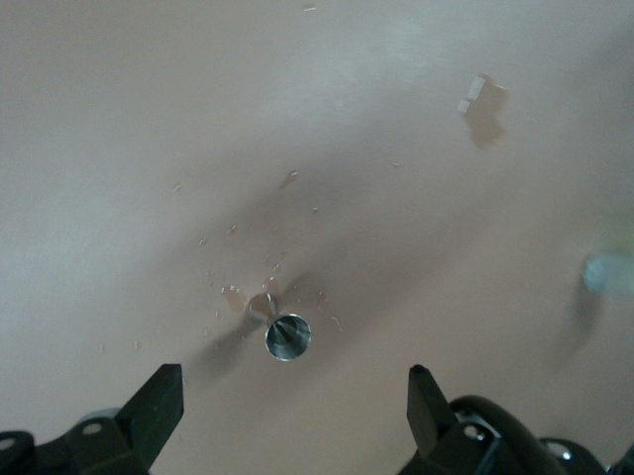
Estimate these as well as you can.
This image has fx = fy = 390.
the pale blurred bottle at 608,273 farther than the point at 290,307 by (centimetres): 17.2
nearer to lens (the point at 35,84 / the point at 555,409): point at 35,84
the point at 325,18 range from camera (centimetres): 49.9
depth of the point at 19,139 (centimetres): 38.9
